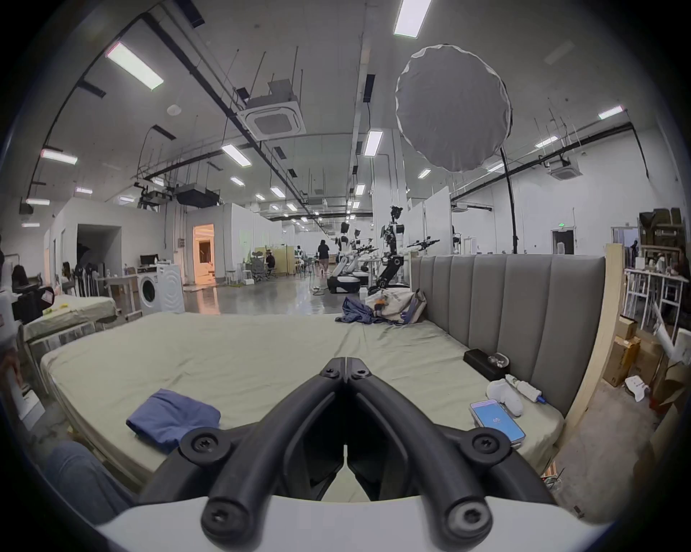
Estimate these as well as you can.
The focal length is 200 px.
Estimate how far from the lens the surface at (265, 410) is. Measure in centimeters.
39.8 cm.
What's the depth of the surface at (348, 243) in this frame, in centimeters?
449.5 cm.
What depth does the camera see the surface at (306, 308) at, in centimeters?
334.6 cm.
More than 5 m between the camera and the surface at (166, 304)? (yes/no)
No.
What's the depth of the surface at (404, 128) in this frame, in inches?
46.4 in.
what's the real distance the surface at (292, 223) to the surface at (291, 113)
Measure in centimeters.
544.0 cm.
